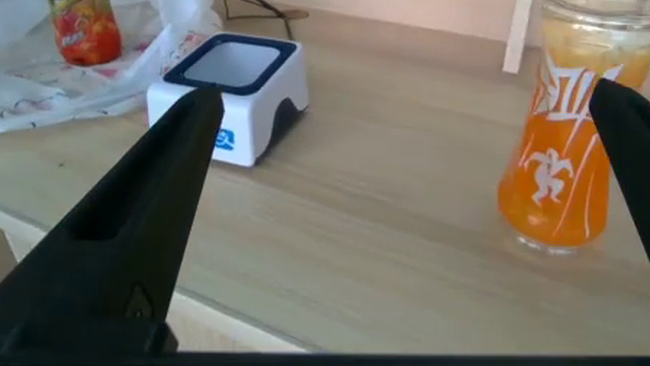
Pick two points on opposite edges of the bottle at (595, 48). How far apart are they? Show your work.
Actual size ~ 5.4 cm
Edge pixels: (543, 32), (649, 66)
Size in the image = sqrt((649 - 543)**2 + (66 - 32)**2) = 111 px
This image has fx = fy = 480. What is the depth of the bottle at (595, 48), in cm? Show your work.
Depth = focal length * actual size / size in the image = 480 * 5.4 / 111 = 23.4 cm
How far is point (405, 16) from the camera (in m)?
0.695
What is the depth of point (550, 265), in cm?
30.6
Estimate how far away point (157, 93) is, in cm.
38.0
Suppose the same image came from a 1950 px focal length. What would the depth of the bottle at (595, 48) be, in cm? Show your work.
Depth = focal length * actual size / size in the image = 1950 * 5.4 / 111 = 94.9 cm
